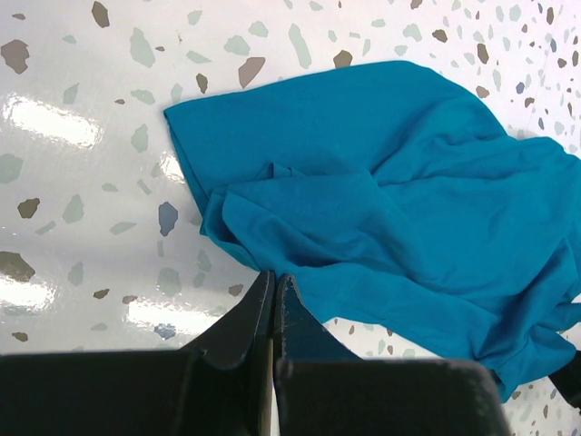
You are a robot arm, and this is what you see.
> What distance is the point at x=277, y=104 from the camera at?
25.7cm
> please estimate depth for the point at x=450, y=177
32.5cm
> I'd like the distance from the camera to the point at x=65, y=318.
20.7cm
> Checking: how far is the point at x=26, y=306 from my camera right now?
19.8cm
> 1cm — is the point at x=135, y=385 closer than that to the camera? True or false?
false
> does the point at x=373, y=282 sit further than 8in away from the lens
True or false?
true
